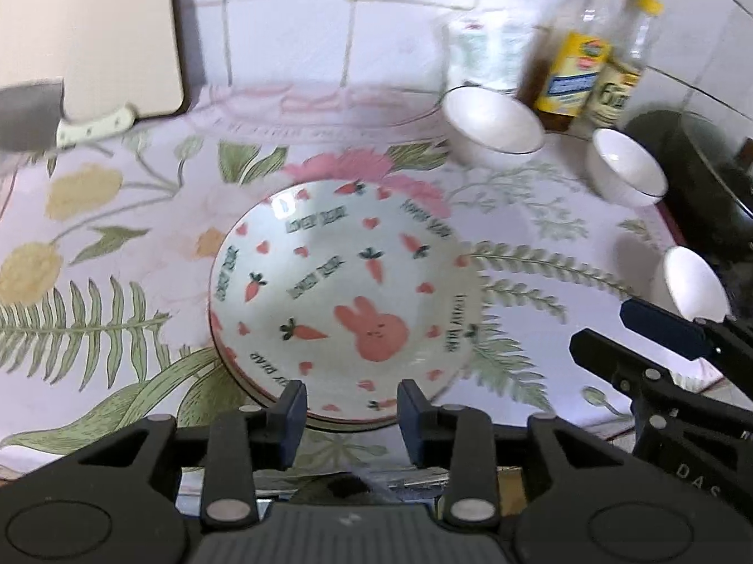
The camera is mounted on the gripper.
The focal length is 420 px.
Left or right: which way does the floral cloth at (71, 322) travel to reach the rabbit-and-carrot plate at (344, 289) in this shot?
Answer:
right
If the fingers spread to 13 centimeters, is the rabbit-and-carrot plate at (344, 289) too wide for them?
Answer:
yes
